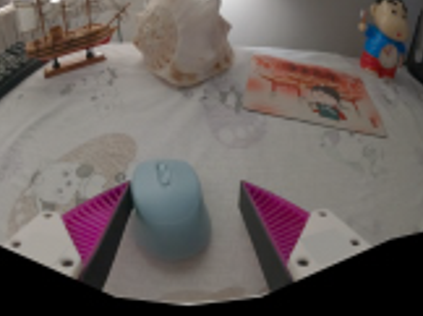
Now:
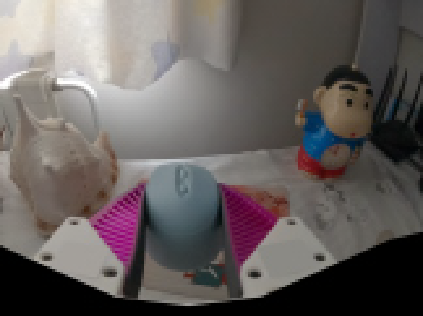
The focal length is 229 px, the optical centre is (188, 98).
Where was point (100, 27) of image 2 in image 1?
out of view
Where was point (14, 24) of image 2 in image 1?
out of view
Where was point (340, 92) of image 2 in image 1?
[387, 5]
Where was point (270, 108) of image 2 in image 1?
[331, 36]
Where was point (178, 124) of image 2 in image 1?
[259, 40]
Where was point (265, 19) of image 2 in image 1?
out of view
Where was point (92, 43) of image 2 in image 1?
out of view
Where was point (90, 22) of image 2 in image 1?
out of view
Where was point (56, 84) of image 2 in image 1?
out of view
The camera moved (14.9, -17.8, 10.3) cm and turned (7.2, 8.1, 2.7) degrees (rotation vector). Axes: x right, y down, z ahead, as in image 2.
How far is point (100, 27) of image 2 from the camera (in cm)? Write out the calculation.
Same point in image 1: out of view, so can't triangulate
Depth by eye ≈ 43.9 cm
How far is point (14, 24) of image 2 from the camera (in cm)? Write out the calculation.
Same point in image 1: out of view, so can't triangulate
Depth by eye ≈ 43.0 cm
